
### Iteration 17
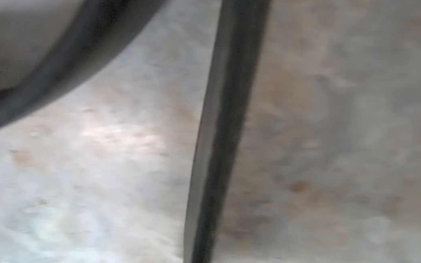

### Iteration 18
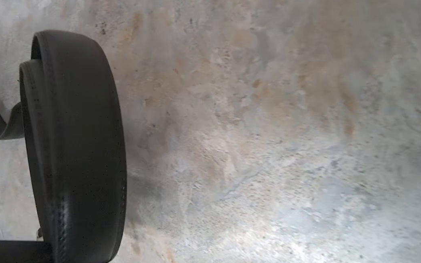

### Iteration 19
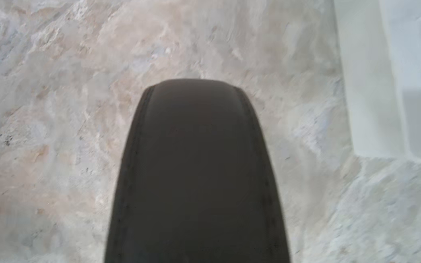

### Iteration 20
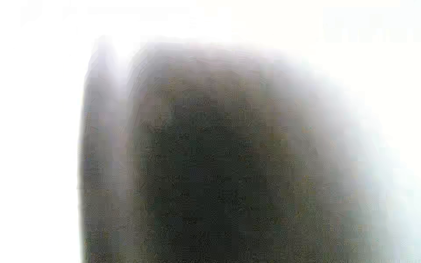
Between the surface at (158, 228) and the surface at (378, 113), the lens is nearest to the surface at (158, 228).
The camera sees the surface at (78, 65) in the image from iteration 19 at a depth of 12.0 inches.
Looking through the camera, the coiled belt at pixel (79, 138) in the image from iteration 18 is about 5.7 inches away.
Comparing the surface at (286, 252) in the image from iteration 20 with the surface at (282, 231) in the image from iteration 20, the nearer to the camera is the surface at (286, 252) in the image from iteration 20.
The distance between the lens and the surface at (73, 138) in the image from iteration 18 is 5.6 inches.
